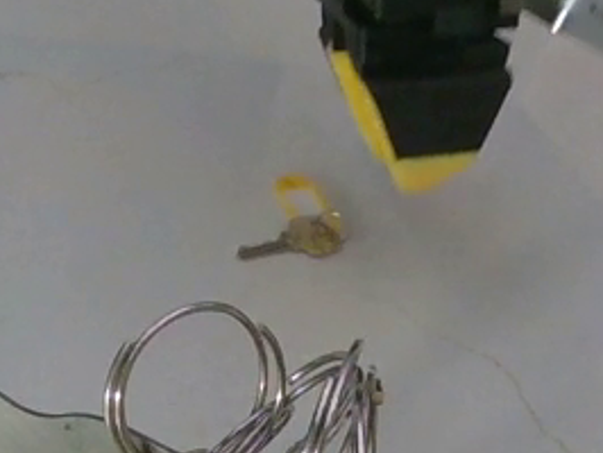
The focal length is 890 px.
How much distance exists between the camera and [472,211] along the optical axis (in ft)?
1.580

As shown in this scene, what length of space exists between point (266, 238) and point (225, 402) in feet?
0.334

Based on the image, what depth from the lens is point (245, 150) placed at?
0.465m

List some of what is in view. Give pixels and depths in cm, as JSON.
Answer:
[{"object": "loose key", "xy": [298, 234], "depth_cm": 41.9}]

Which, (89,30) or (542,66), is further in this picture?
(542,66)

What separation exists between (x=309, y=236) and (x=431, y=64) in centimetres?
11.3

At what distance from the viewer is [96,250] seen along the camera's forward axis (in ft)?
1.234

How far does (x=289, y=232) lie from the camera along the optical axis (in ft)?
1.377

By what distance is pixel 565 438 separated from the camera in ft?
1.195

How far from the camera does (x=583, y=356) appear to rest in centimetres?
41.0

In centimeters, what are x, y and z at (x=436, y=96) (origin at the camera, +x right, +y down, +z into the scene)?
(5.3, -5.1, 34.5)

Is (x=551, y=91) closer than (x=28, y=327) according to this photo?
No

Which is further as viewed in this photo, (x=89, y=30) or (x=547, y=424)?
(x=89, y=30)

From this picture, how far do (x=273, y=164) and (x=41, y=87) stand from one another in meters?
0.123

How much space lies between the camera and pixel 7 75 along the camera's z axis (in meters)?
0.458

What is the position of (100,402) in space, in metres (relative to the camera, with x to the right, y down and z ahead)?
(-0.069, 0.061, 0.315)

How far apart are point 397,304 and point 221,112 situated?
157 millimetres

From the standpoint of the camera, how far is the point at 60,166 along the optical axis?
0.413m
